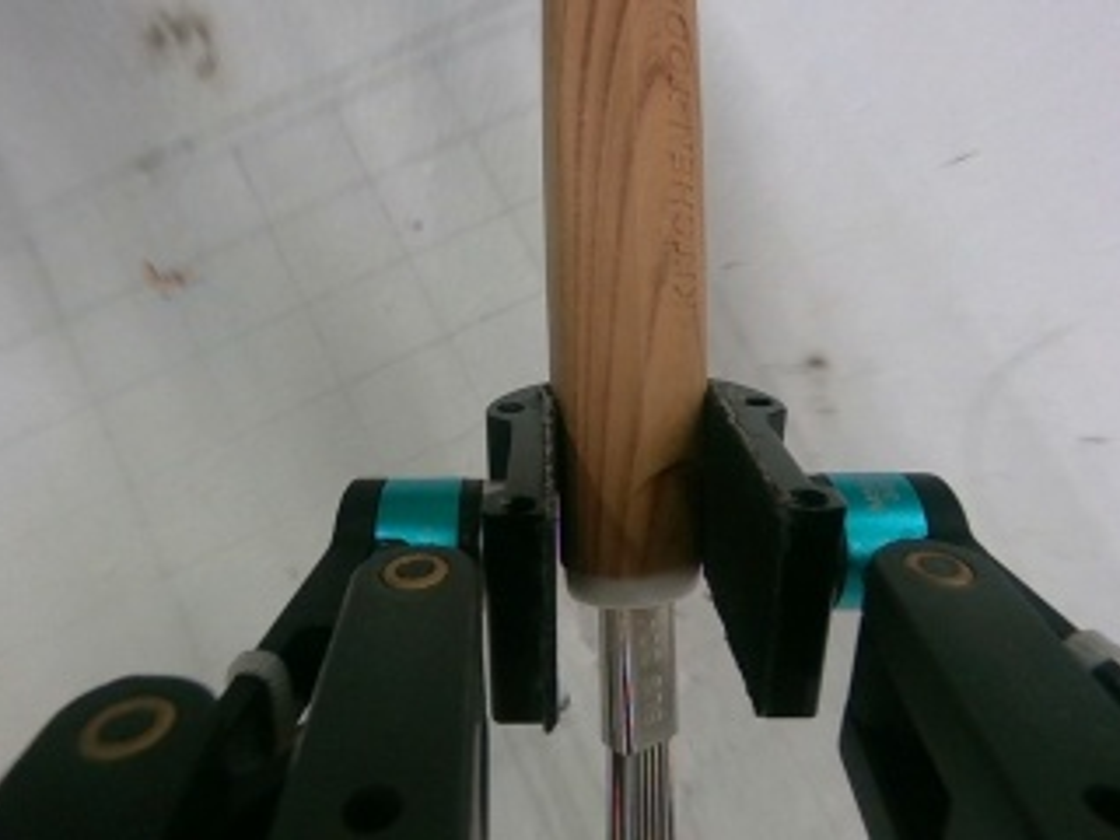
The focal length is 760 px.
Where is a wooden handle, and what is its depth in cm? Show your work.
Position in the image: (624, 169)
Edge pixels: (552, 303), (702, 300)
Size in pixels = sqrt((702 - 552)**2 + (303 - 300)**2) = 150 px
Actual size ~ 1.9 cm
Depth = focal length * actual size / size in pixels = 760 * 1.9 / 150 = 9.6 cm
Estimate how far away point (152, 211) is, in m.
0.164
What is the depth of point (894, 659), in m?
0.064
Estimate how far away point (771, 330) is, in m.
0.158
